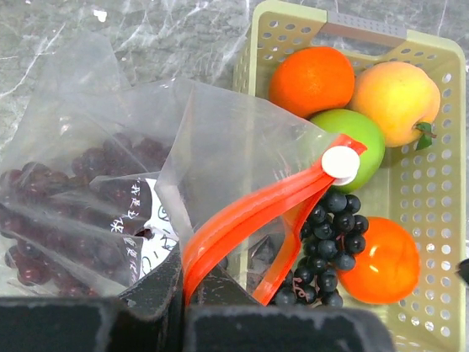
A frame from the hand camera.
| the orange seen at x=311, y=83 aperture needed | 7.7 cm |
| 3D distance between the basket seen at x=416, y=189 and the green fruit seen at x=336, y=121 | 13.0 cm |
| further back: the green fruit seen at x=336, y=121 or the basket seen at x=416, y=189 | the basket |
